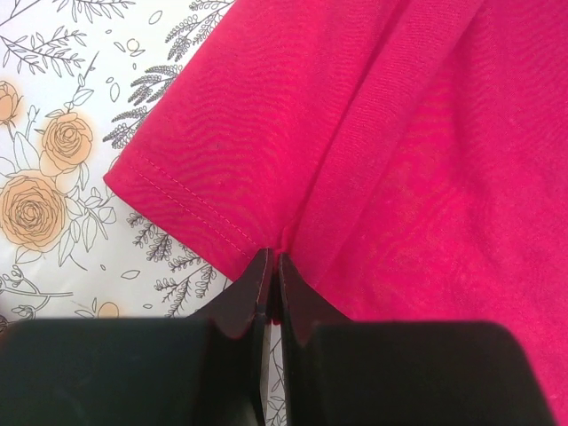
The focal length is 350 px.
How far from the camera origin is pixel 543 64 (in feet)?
0.458

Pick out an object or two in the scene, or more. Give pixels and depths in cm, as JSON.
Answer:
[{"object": "pink t-shirt", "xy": [399, 151], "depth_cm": 14.7}]

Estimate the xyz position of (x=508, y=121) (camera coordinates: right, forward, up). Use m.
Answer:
(0.095, 0.142, 0.039)

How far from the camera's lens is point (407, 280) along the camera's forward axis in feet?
0.488

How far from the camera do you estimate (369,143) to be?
0.464 ft

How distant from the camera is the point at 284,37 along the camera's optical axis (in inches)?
5.89

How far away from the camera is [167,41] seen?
160 mm

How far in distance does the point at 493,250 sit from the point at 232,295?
11.5 cm

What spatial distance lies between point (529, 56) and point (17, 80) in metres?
0.233

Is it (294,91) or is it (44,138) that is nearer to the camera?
(294,91)

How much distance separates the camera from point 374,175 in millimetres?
144

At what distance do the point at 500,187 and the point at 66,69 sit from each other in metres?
0.205

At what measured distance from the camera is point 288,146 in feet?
0.495

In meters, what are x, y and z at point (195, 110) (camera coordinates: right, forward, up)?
(-0.036, 0.152, 0.046)

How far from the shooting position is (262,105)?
0.497ft

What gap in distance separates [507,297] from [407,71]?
0.103m

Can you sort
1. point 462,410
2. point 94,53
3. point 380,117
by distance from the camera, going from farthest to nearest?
point 94,53
point 380,117
point 462,410

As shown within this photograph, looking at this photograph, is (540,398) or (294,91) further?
(294,91)
